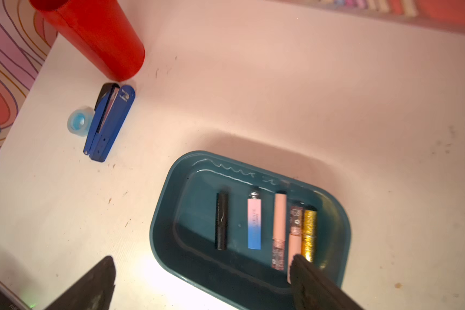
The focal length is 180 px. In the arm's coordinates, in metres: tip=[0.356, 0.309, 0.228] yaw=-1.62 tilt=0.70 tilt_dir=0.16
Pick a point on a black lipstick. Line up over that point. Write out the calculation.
Black lipstick: pixel (222, 221)
Spot straight below the gripper: (231, 224)
Gap right in the image ≈ -0.014 m
Gap up in the image ≈ 0.004 m
Image right, in the arm's axes = (cos(yaw), sin(yaw)) = (cos(-1.62), sin(-1.62)) = (-0.049, -0.999)
Image up, in the arm's axes = (-sin(yaw), cos(yaw)) = (0.999, -0.049)
Move = gap right · image right + gap up · image up = -0.014 · (-0.049, -0.999) + 0.004 · (0.999, -0.049) = (0.005, 0.014) m
Target = tip + move = (0.356, 0.309) + (0.005, 0.014) = (0.361, 0.323) m
Distance to move = √(0.005² + 0.014²) = 0.015 m
Lined up already (within 0.02 m)? 0.015 < 0.02, so yes
